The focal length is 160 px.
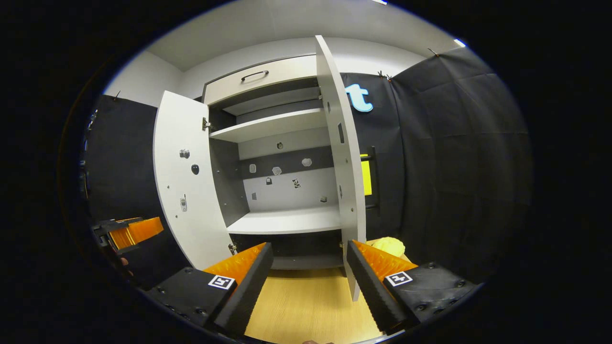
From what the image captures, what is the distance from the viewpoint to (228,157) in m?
0.680

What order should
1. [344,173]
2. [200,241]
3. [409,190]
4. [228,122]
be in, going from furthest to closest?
[409,190] → [228,122] → [200,241] → [344,173]

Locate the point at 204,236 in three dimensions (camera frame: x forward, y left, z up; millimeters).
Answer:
(417, 370, -249)

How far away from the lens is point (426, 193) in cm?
78.9

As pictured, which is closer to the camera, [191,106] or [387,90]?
[191,106]

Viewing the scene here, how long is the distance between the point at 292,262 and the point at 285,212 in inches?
10.86

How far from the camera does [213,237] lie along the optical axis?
46.3 cm

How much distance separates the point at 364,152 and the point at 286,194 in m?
0.584

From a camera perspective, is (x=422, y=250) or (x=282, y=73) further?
(x=422, y=250)

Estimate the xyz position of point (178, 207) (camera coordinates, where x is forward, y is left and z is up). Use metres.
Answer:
(0.338, 0.400, -0.112)

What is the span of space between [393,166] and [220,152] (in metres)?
1.065

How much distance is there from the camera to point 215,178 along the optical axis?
1.826ft

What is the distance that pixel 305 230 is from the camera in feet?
1.646

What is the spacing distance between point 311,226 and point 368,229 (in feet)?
2.188

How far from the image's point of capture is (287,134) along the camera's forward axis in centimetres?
75.5

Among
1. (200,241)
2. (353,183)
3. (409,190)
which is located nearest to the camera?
(353,183)

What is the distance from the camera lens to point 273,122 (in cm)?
54.2

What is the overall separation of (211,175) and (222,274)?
1.843 feet

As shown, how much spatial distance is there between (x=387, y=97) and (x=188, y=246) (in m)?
1.491

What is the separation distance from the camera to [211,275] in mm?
63

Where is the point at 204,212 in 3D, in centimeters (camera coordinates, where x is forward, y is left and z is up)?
(45.2, 37.5, -15.2)

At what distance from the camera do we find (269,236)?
804 mm

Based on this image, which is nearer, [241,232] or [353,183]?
[353,183]
